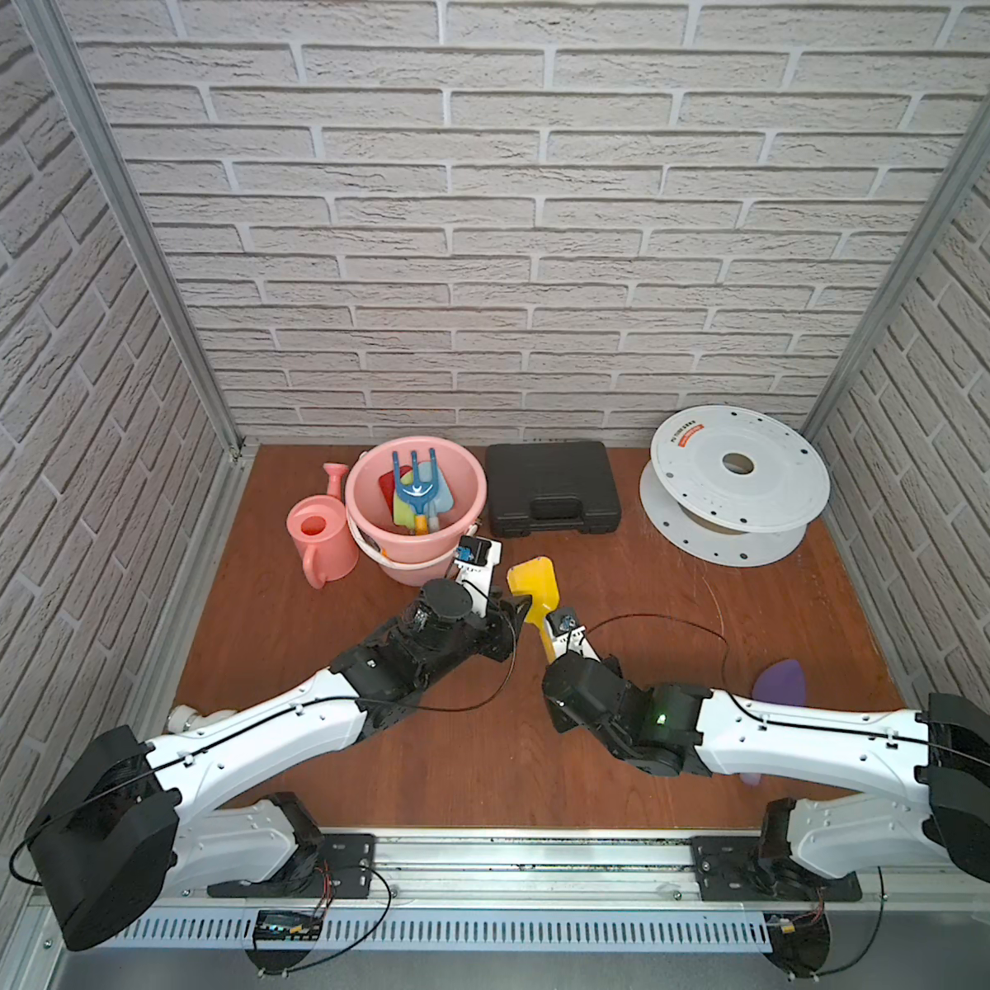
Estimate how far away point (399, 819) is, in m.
0.793
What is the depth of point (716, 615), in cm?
98.6
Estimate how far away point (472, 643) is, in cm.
68.4
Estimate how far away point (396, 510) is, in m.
0.992
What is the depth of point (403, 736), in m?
0.862
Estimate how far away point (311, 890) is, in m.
0.733
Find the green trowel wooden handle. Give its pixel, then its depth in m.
(403, 512), 1.000 m
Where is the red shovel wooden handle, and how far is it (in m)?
(387, 491), 1.000 m
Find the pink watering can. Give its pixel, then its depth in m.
(330, 550), 0.945 m
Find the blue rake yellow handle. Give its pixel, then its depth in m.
(419, 500), 0.991 m
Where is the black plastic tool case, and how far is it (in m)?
(572, 486), 1.099 m
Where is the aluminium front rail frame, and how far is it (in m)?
(533, 909), 0.723 m
